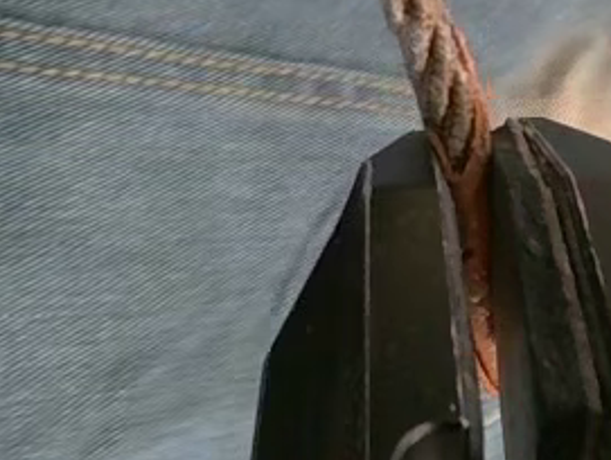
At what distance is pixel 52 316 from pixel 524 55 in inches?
5.91

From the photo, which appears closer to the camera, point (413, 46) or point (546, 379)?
point (546, 379)

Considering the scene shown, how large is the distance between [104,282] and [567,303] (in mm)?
136

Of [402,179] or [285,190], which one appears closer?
[402,179]

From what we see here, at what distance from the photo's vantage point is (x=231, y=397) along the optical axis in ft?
0.674

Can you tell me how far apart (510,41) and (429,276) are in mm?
194

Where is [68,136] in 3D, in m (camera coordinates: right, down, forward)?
(-0.047, -0.019, 0.182)

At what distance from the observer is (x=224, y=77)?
0.654 feet

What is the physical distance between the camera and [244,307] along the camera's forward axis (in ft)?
0.682

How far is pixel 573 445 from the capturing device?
0.203ft

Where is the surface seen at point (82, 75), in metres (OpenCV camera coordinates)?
(-0.044, -0.031, 0.181)

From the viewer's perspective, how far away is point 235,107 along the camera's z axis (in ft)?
0.664

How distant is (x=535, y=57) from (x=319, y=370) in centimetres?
21.3

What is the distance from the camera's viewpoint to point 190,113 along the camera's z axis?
0.644ft

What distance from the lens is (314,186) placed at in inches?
8.57

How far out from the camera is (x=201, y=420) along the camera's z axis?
201 millimetres

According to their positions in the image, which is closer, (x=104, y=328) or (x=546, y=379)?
(x=546, y=379)

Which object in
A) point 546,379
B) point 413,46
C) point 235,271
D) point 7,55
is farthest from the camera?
point 235,271

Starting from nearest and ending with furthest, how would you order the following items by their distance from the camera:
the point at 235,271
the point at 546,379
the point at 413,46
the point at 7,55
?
the point at 546,379
the point at 413,46
the point at 7,55
the point at 235,271

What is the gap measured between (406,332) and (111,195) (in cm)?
13.2

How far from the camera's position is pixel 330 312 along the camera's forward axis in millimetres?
69

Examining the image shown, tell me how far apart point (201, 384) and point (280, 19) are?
8.4 cm

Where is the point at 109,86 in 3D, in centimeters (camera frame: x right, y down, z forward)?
(-4.0, -3.0, 18.5)
